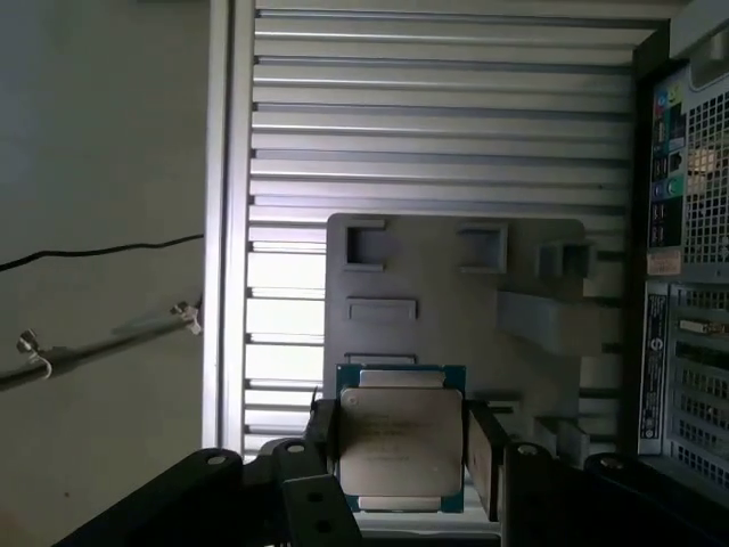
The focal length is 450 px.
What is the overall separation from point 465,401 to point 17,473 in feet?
5.165

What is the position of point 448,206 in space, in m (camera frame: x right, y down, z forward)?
(0.071, -0.062, 0.385)

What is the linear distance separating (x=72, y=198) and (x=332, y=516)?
1.435 m

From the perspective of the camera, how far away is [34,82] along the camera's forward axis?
1.234m

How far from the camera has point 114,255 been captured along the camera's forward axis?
4.077ft

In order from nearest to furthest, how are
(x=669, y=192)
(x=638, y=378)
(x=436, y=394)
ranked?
(x=436, y=394), (x=669, y=192), (x=638, y=378)

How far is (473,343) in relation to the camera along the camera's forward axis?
14.99 inches

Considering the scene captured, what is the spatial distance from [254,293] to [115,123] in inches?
44.40

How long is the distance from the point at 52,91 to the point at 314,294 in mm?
1296

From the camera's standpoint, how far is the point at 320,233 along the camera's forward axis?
386 mm

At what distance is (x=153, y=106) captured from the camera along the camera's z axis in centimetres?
123.5

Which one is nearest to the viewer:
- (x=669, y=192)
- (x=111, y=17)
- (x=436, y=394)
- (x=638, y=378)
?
(x=436, y=394)

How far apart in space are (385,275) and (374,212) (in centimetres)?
5.5

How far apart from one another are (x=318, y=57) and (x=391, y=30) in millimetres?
66

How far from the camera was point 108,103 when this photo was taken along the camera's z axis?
4.052ft

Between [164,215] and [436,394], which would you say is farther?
[164,215]

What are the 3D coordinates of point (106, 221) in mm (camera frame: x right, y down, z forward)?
(-719, -159, 1241)

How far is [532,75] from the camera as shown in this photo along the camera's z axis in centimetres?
38.1

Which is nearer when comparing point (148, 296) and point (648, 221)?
point (648, 221)

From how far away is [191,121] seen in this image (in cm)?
123.6

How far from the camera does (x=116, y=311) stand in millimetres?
1243

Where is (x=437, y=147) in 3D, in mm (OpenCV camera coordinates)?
(62, -112, 384)
